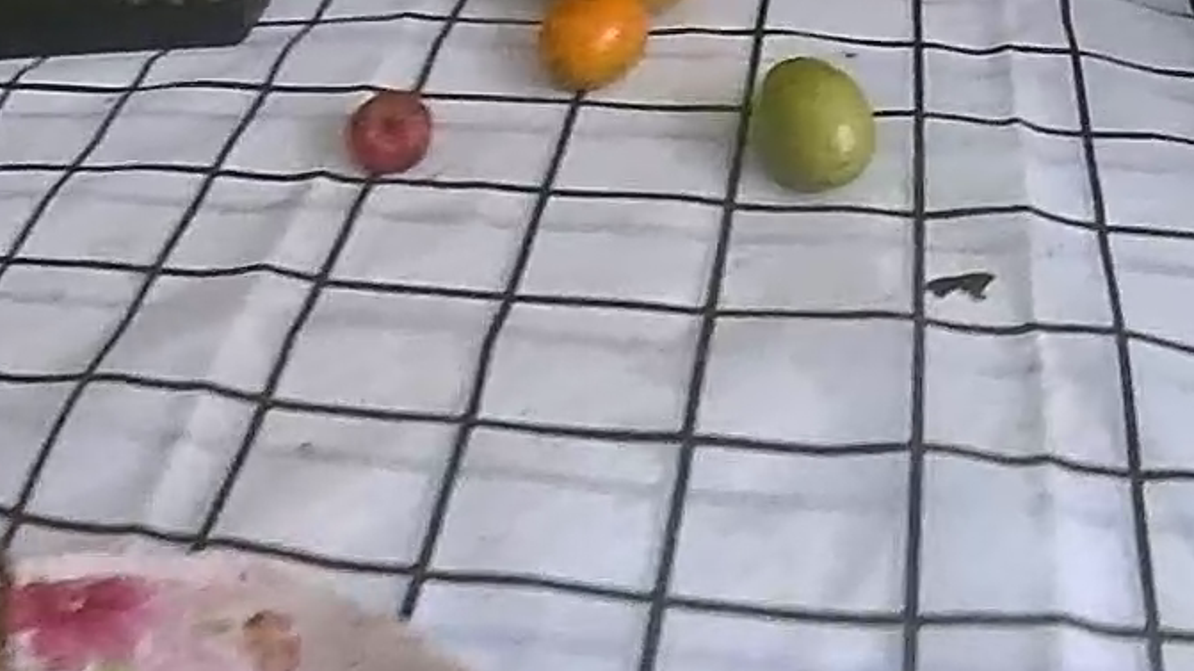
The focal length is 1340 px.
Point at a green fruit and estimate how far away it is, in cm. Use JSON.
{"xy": [806, 113], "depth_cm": 32.3}
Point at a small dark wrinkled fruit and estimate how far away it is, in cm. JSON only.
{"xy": [392, 129], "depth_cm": 33.2}
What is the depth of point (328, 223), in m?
0.33
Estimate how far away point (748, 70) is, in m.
0.37
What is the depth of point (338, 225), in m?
0.33
